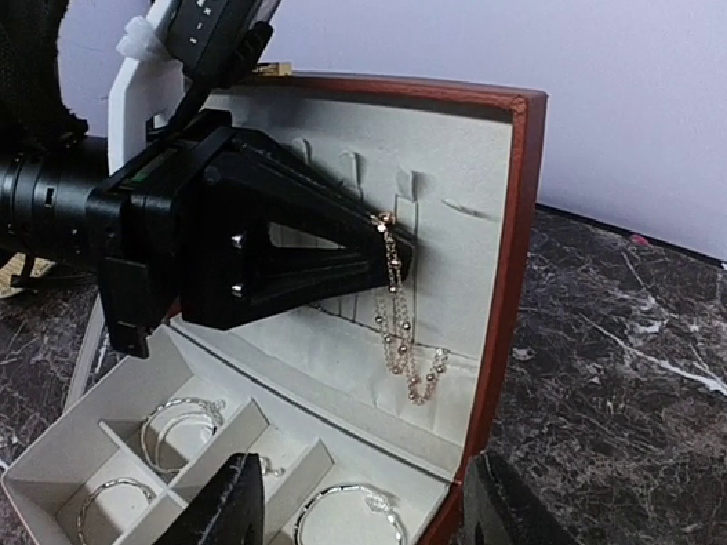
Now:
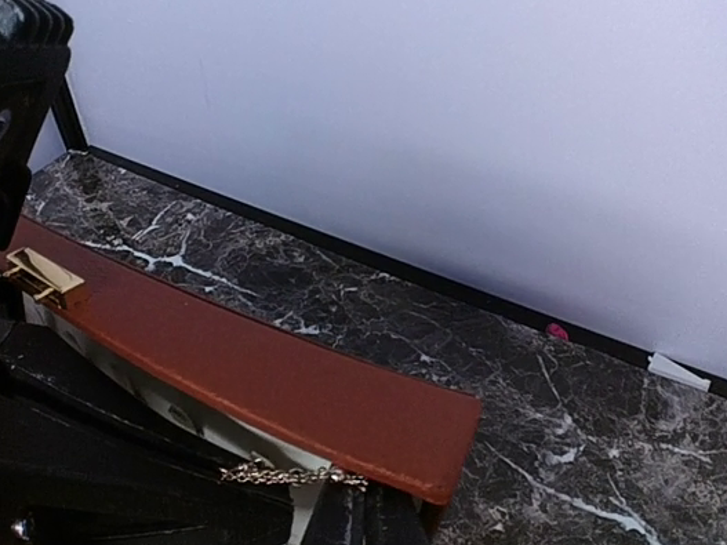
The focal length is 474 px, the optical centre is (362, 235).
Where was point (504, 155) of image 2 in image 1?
[580, 82]
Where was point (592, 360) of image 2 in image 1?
[670, 258]
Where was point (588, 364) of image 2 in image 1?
[667, 261]
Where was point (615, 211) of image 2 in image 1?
[675, 121]
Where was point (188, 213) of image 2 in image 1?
hidden
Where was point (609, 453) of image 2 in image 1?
[689, 327]
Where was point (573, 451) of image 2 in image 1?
[657, 324]
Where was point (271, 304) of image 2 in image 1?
hidden
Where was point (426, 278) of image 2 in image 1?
hidden
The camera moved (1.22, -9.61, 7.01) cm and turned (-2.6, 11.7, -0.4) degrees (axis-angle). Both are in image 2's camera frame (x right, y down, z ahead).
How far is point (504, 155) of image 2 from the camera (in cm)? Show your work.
Same point in image 1: (580, 82)
Lens distortion: too large to triangulate
Depth by eye: about 33.7 cm
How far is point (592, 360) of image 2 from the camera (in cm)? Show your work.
Same point in image 1: (670, 258)
Lens distortion: too large to triangulate
Depth by eye: about 34.0 cm
